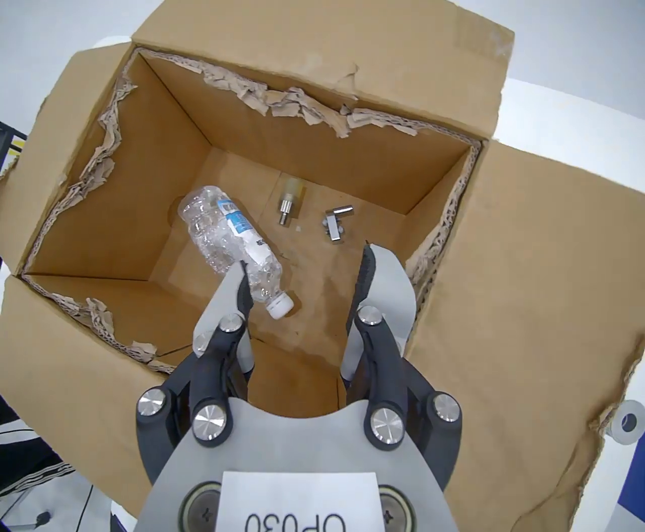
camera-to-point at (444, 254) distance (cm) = 15.0
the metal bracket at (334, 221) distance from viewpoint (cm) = 29.7
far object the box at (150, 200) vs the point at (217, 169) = point at (217, 169)
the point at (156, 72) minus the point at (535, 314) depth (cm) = 6.4
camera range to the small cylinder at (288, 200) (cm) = 31.3
